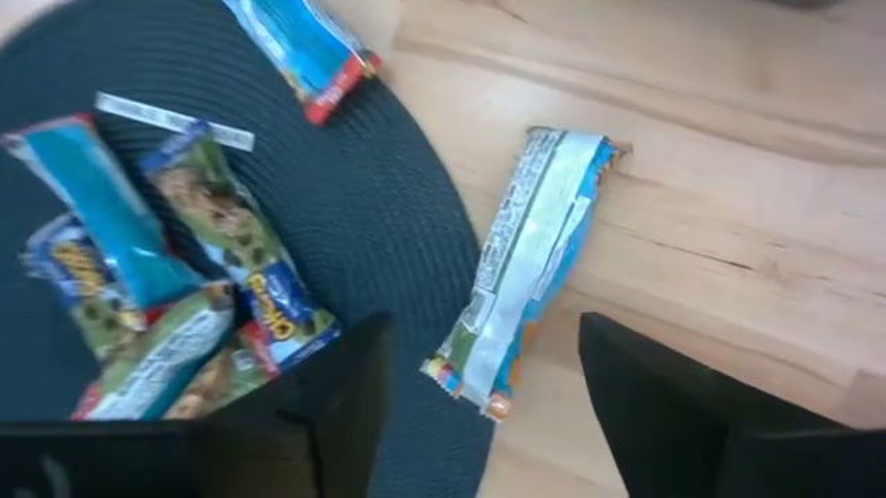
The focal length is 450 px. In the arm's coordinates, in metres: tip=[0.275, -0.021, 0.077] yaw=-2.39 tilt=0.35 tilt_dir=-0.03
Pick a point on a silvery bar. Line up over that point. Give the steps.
Silvery bar: pixel (533, 263)
Spot straight below the gripper: (514, 283)
Gap right in the image: about 0.007 m
Gap up in the image: about 0.007 m
Image right, in the arm's axes = (cos(yaw), sin(yaw)) = (cos(-2.39), sin(-2.39)) = (-0.731, -0.683)
Image up, in the arm's axes = (-sin(yaw), cos(yaw)) = (0.683, -0.731)
Move = gap right * image right + gap up * image up = 0.007 * (-0.731, -0.683) + 0.007 * (0.683, -0.731) = (0.000, -0.010) m
Target = tip + move = (0.275, -0.021) + (0.000, -0.010) = (0.275, -0.031) m
Length of the move = sqrt(0.000^2 + (-0.010)^2) = 0.010 m
Lined up before moving (within 0.02 m)? 0.010 < 0.02, so yes
